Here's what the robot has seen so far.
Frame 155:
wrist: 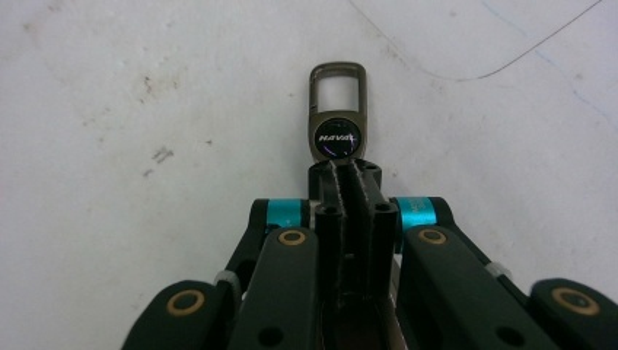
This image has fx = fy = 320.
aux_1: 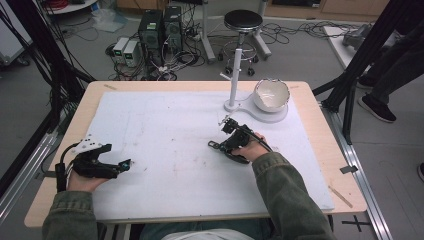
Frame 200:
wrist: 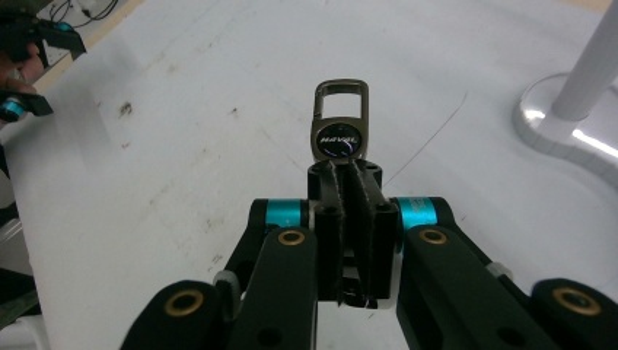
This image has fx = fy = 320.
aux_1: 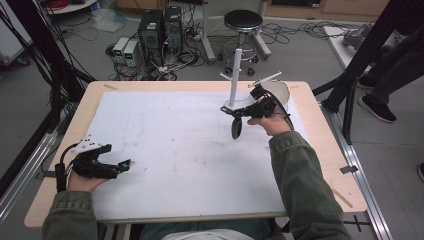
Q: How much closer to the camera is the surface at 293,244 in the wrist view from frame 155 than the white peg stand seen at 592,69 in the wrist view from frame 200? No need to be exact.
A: 10 centimeters
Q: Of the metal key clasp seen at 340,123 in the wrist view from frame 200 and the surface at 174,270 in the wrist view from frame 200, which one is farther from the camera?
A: the surface at 174,270 in the wrist view from frame 200
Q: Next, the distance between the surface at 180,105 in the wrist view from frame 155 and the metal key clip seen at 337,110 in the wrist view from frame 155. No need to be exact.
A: approximately 7 centimeters
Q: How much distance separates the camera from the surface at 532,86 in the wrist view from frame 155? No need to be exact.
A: approximately 11 centimeters
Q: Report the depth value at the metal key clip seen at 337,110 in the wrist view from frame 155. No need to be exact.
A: approximately 12 centimeters
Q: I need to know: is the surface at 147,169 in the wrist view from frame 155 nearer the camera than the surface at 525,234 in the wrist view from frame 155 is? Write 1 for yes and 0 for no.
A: 0
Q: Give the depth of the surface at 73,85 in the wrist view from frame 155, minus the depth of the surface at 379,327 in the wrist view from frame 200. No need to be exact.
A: -6 centimeters
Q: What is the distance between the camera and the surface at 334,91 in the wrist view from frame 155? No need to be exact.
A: approximately 12 centimeters
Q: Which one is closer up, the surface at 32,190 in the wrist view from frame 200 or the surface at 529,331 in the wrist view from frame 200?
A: the surface at 529,331 in the wrist view from frame 200
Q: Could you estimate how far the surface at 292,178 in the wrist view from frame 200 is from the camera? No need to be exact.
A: approximately 26 centimeters
